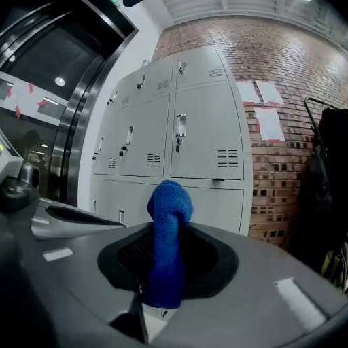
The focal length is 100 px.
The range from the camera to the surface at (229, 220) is 30.0 cm.
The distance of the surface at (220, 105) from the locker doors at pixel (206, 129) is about 12.5 cm.
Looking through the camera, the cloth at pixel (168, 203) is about 8.8 cm away.
